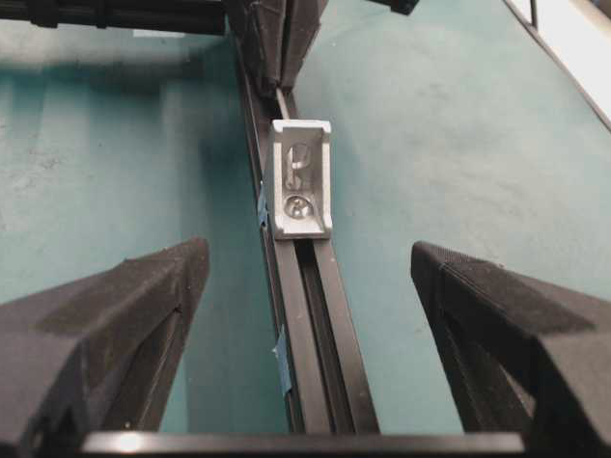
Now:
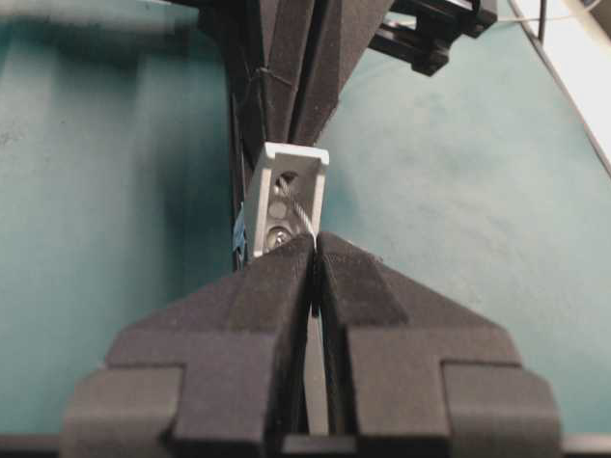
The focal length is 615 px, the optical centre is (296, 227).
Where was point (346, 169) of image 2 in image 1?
[358, 155]
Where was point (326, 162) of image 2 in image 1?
[328, 131]
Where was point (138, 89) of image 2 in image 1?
[162, 110]
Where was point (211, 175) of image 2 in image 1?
[236, 174]
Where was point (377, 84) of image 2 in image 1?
[380, 81]
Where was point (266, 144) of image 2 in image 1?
[274, 121]
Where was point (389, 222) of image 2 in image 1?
[403, 197]
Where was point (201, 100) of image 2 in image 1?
[219, 113]
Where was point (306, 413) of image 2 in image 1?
[336, 343]
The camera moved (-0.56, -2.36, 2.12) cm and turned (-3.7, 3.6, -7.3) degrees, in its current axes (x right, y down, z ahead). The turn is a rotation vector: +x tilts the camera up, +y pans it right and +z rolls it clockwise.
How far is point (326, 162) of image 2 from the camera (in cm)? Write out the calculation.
Match in image 1: (328, 131)
Lens distortion: small
Without the rotation = (328, 131) rotated by (3.7, -3.6, 7.3) degrees = (304, 93)
Parallax in y = 93 - 162 = -69 px
Pixels from centre = 93 - 227 = -134 px
Depth = (focal length × move down - pixels from centre × move ahead) / parallax = (615 × (-2.36) - (-134) × 2.12) / (-69) = (-1451.4 - (-284.08)) / (-69) = -1167.32 / (-69) = 16.9 cm
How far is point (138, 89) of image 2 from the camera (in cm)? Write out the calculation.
Match in image 1: (162, 110)
Lens distortion: small
Without the rotation = (162, 110) rotated by (3.7, -3.6, 7.3) degrees = (138, 47)
Parallax in y = 47 - 89 = -42 px
Pixels from centre = 47 - 227 = -180 px
Depth = (focal length × move down - pixels from centre × move ahead) / parallax = (615 × (-2.36) - (-180) × 2.12) / (-42) = (-1451.4 - (-381.6)) / (-42) = -1069.8 / (-42) = 25.5 cm
